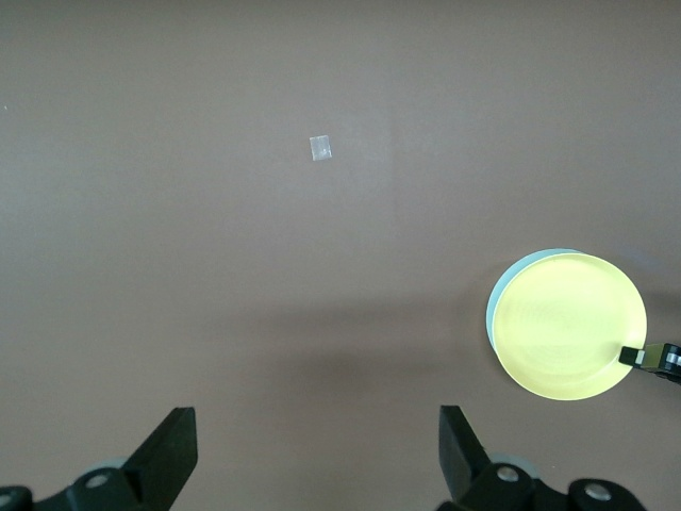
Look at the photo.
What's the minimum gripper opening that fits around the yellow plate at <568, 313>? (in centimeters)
16.8
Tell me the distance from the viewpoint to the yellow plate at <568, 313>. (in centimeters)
51.9
